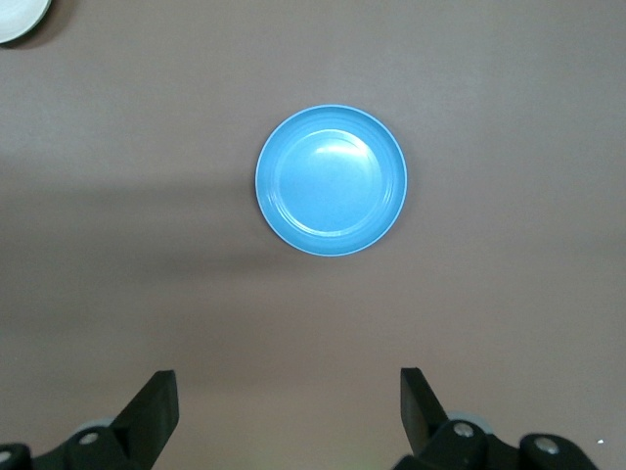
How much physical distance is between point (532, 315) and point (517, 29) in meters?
0.391

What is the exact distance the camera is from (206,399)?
0.595m

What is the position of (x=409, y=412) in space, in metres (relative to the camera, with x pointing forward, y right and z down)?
(0.136, 0.034, 0.064)

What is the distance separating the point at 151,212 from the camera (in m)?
0.526

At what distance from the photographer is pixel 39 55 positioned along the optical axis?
0.479m

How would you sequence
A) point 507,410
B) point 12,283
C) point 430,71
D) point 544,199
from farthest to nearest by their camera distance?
point 507,410, point 12,283, point 544,199, point 430,71

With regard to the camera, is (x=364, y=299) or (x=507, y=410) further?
(x=507, y=410)

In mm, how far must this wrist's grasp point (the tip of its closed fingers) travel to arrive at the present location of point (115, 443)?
76

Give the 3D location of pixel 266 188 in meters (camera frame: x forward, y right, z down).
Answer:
(0.503, -0.065, -0.064)

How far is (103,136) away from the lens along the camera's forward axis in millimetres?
502

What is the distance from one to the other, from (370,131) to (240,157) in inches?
6.90

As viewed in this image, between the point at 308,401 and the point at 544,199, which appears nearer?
the point at 544,199

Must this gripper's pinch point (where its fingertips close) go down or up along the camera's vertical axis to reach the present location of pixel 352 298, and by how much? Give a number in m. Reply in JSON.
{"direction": "down", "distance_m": 0.030}

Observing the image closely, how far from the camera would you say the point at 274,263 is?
54.3 centimetres

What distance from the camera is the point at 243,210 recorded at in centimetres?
52.5

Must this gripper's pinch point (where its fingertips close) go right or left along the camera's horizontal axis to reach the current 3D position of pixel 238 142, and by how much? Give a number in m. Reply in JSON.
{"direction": "left", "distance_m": 0.092}

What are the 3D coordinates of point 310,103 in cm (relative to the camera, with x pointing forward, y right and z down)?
(49.1, -0.6, -17.3)

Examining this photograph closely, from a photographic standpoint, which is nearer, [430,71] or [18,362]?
[430,71]

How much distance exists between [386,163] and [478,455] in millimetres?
435

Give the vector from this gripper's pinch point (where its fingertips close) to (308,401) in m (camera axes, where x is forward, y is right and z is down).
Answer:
(0.429, 0.000, 0.200)

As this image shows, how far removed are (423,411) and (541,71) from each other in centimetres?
51.4

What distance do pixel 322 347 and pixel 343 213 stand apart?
0.207 m

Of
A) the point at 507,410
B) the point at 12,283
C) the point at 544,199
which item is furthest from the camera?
the point at 507,410

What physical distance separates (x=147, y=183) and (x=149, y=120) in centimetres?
8.3

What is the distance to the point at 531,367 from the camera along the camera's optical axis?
1.891ft

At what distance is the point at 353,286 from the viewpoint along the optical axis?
1.804 ft

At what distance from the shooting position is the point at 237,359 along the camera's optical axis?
1.896 ft
